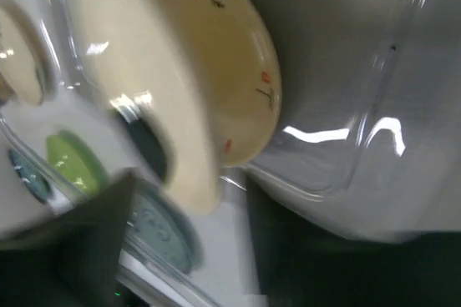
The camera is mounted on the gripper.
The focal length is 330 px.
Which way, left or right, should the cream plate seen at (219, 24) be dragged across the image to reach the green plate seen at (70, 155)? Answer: left
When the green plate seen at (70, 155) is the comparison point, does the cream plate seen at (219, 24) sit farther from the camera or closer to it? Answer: closer
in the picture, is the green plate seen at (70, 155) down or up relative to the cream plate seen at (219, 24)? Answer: down
